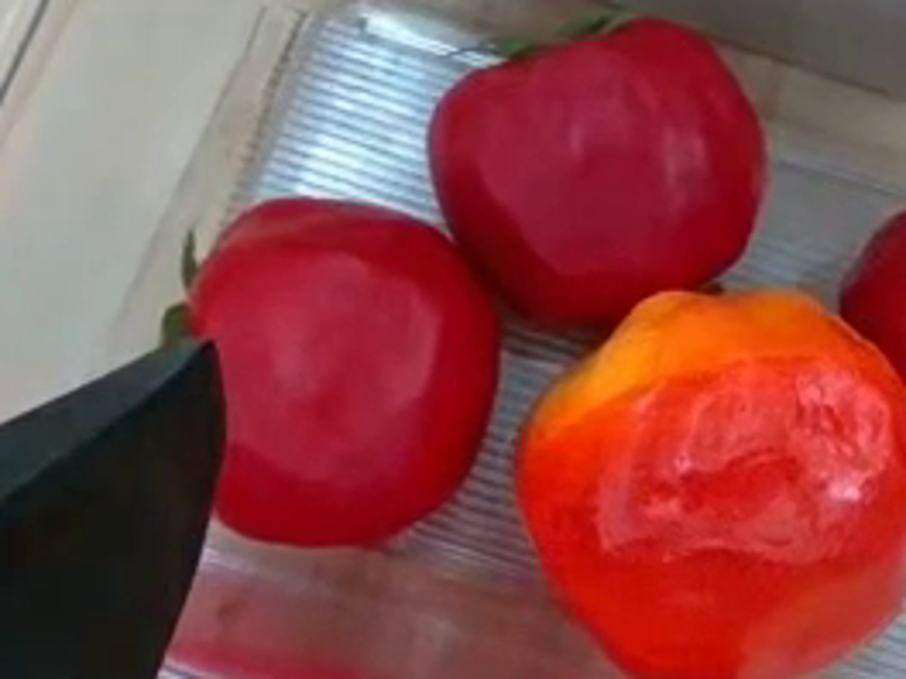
| width across the orange oval fruit at pixel x=722, y=444 | 7.0 cm |
